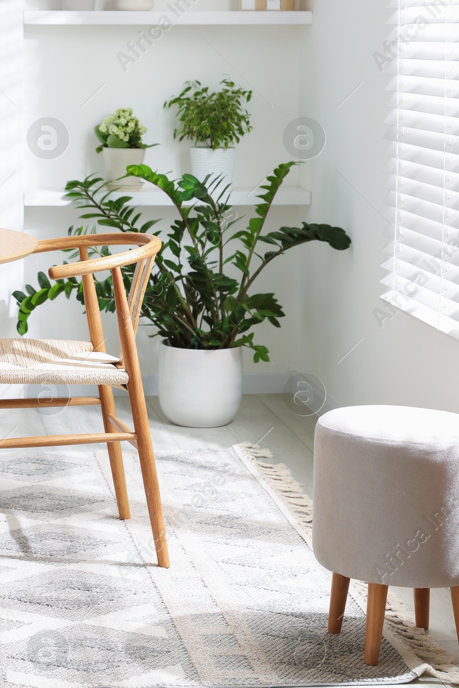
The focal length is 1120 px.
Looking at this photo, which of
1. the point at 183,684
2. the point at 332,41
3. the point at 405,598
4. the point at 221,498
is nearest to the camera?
the point at 183,684

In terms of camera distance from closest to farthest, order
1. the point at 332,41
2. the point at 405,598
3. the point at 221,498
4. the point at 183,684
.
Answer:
the point at 183,684 → the point at 405,598 → the point at 221,498 → the point at 332,41

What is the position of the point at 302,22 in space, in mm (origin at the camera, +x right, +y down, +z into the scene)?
(276, -1212, 4171)

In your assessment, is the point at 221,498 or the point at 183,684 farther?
the point at 221,498

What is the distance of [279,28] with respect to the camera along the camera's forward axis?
436 cm

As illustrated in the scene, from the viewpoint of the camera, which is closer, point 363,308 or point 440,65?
point 440,65

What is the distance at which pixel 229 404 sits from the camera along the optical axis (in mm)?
4001

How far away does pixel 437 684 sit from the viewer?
7.51 feet

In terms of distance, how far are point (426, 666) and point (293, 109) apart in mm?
2654

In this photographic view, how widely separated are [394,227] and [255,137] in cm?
117

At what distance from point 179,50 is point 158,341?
1150mm

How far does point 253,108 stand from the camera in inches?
173

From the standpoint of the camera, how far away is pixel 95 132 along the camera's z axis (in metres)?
4.27

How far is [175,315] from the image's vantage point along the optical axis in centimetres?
396

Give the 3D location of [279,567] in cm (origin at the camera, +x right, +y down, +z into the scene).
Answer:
(12, 55, 283)

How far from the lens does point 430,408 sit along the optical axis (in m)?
3.16

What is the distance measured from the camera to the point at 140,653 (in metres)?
2.37

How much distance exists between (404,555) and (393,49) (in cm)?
172

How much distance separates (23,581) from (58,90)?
2175mm

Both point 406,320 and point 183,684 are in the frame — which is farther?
point 406,320

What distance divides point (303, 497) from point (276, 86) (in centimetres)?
183

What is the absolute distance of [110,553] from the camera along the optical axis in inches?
113

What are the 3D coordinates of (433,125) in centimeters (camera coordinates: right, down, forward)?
(57, -61, 311)
